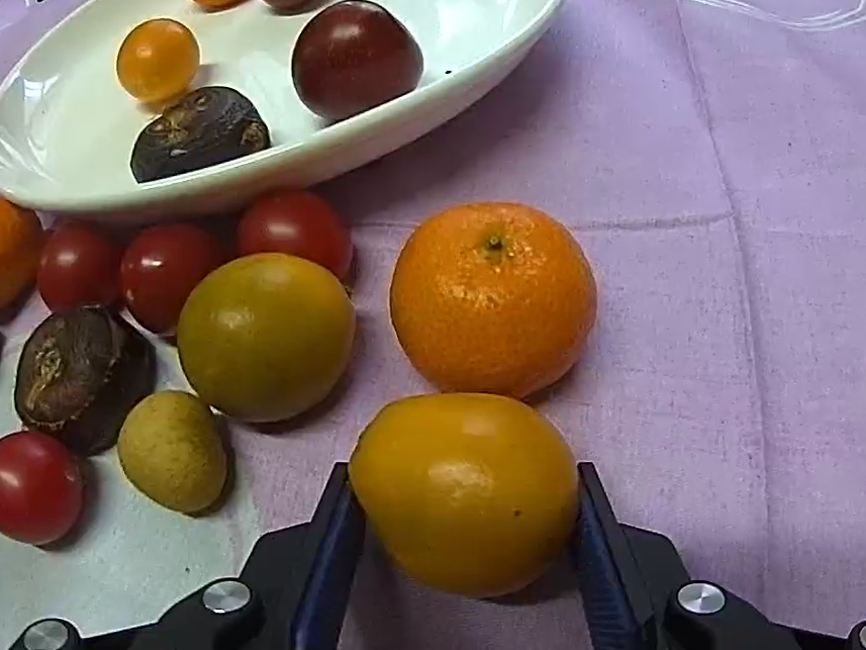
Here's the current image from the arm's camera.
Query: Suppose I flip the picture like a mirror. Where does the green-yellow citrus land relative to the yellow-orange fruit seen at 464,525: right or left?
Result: Right.
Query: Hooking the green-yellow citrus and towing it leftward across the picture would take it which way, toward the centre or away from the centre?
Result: Away from the centre.
